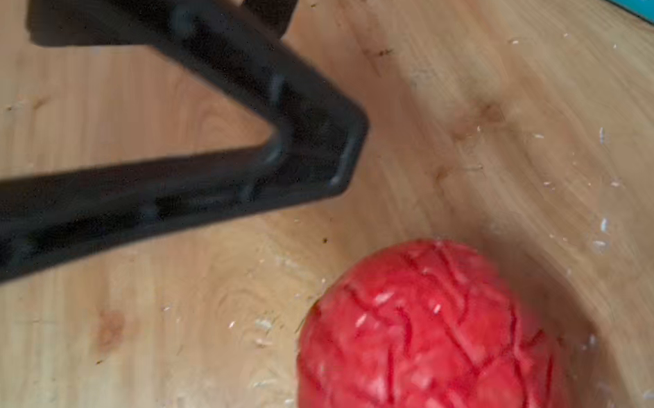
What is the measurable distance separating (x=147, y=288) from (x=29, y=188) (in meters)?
0.136

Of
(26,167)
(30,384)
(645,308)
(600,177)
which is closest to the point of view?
(645,308)

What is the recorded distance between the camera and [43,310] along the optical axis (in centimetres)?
20.7

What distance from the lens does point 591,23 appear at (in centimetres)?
20.8

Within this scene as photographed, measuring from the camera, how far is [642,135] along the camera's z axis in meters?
0.176

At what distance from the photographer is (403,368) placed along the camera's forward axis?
0.336 feet

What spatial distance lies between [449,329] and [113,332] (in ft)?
0.469

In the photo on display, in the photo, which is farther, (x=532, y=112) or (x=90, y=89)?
(x=90, y=89)

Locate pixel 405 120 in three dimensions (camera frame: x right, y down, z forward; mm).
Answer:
(37, -36, 208)

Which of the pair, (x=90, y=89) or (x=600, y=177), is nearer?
(x=600, y=177)

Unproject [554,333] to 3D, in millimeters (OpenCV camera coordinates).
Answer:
(80, 42, 153)

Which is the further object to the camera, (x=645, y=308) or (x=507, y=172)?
(x=507, y=172)

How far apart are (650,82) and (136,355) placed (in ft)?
0.775

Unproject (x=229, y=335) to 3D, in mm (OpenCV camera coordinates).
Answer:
(-35, 46, 183)

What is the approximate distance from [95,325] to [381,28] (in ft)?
0.586

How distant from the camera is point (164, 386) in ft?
0.591

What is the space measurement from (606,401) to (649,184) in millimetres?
81

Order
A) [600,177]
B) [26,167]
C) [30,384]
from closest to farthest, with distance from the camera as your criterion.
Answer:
[600,177] < [30,384] < [26,167]

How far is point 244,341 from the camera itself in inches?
7.10

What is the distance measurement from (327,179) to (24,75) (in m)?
0.260

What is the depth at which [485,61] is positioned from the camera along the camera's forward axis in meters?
0.212

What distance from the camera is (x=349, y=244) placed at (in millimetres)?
187

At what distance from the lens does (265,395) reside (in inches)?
6.66
